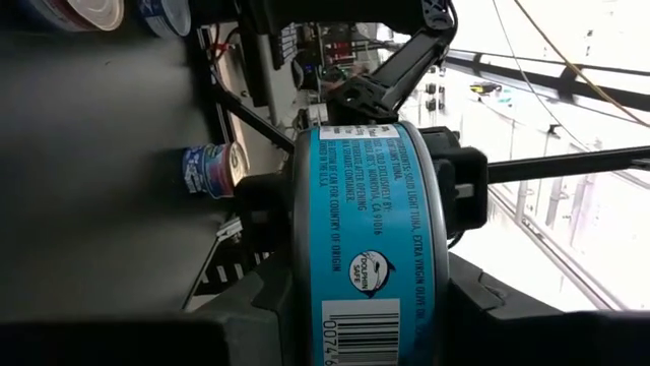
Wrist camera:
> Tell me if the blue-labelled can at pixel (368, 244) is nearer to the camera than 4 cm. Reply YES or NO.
NO.
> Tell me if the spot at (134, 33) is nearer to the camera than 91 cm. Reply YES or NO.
YES.
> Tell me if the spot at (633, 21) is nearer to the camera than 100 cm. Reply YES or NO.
NO.
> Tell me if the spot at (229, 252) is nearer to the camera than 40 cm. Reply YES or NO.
NO.
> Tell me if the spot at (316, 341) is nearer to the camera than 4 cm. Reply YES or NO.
NO.
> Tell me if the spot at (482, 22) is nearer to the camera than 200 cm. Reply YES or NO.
NO.
